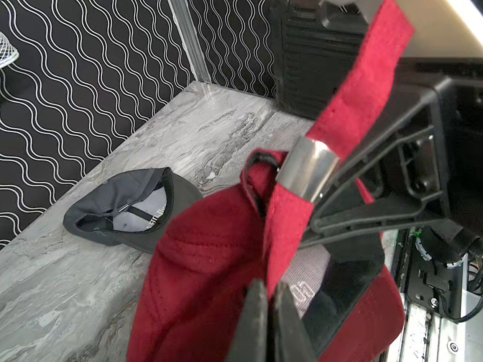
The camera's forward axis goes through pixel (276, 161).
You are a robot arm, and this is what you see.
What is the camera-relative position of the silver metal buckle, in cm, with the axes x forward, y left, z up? (9.5, -1.3, -0.6)
